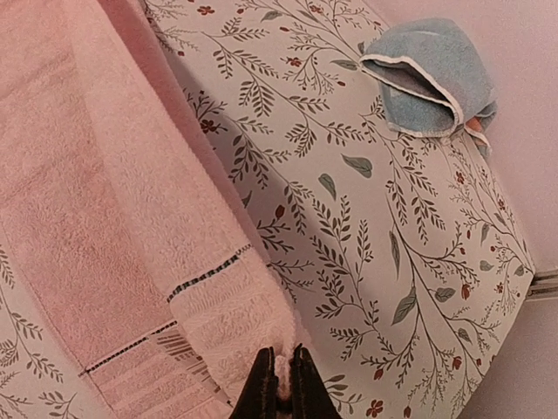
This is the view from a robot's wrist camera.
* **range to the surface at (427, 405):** 8 in
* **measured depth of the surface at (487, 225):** 12 in
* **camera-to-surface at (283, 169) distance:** 9 in
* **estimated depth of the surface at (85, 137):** 7 in
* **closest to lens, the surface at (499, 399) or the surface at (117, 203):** the surface at (117, 203)
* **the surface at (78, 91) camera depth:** 7 in
